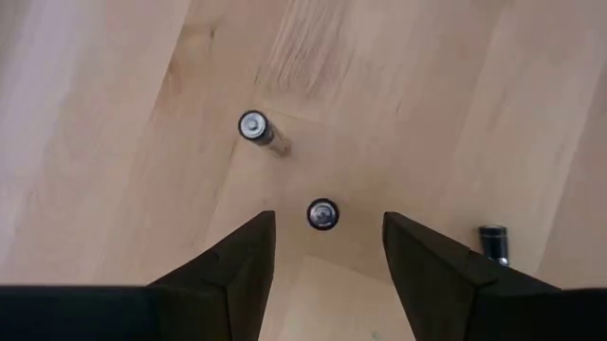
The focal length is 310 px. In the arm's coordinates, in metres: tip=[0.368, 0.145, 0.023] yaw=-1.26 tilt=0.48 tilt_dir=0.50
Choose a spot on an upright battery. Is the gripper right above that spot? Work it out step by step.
Upright battery: pixel (322, 215)
Spot straight below the gripper: (334, 227)
Offset right in the picture ~ -0.003 m
Offset up in the picture ~ 0.004 m
Picture right, in the arm's axes = (cos(yaw), sin(yaw)) = (cos(-1.26), sin(-1.26)) = (0.306, -0.952)
Picture up, in the arm's axes = (-sin(yaw), cos(yaw)) = (0.952, 0.306)
Move = offset right * picture right + offset up * picture up = -0.003 * (0.306, -0.952) + 0.004 * (0.952, 0.306) = (0.003, 0.004) m
New position = tip + move = (0.368, 0.145) + (0.003, 0.004) = (0.371, 0.149) m
Length of the move = sqrt(0.003**2 + 0.004**2) = 0.005 m
Lined up (within 0.02 m)? 0.005 < 0.02, so yes
